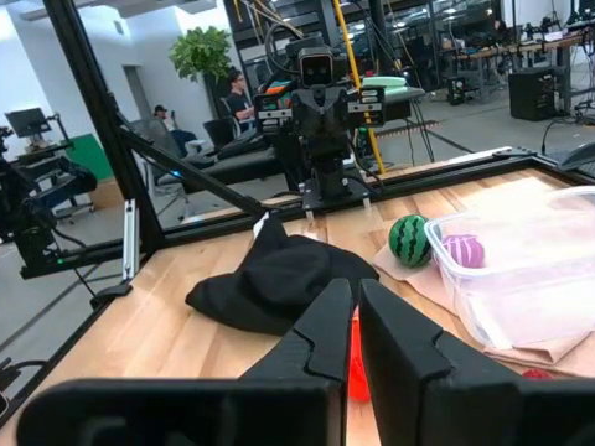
(1) Of the point at [249, 300] and the point at [584, 46], is the latter farther from the camera?
(a) Yes
(b) No
Solution: (a) Yes
(2) How far from the camera would you say the point at [427, 301] is?
(a) 0.800 m
(b) 0.405 m
Solution: (b) 0.405 m
(3) Guess how far the point at [0, 58] is from the lens.
(a) 4.238 m
(b) 2.110 m
Solution: (a) 4.238 m
(4) How far into the scene is the point at [480, 43], counting from the camera?
(a) 7.995 m
(b) 4.350 m
Solution: (b) 4.350 m
